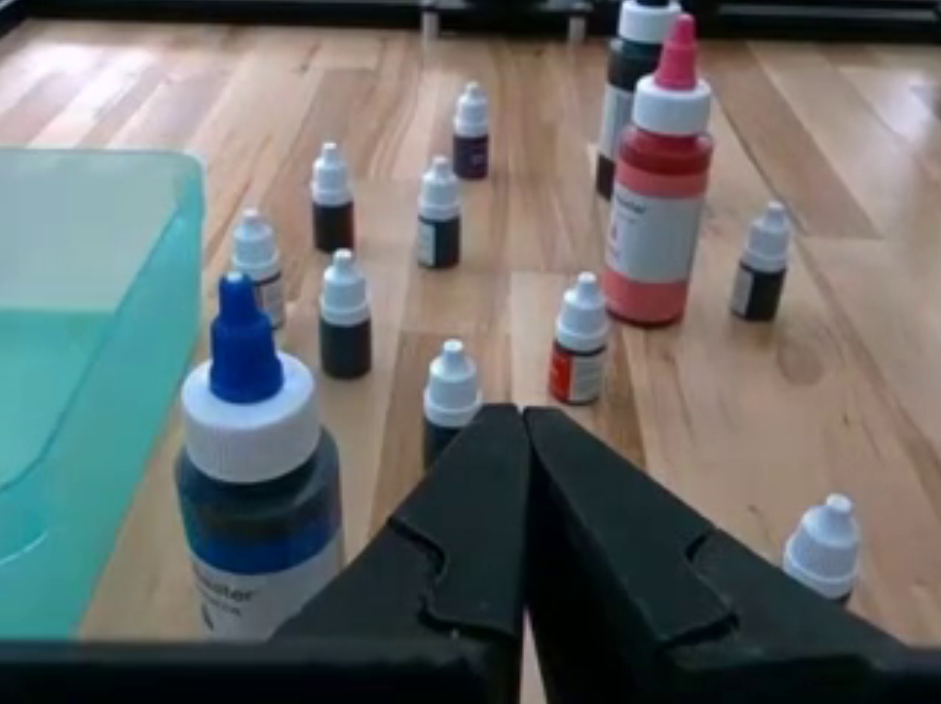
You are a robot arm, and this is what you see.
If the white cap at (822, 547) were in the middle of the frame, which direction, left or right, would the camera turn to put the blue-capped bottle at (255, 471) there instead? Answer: left
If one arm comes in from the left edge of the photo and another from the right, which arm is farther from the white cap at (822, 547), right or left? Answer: left
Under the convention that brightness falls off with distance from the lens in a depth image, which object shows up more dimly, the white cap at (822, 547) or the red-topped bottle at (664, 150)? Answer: the red-topped bottle
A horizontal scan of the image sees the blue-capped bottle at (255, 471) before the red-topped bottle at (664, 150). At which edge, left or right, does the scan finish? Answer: right
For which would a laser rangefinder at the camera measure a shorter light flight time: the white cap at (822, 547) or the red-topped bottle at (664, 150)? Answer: the white cap
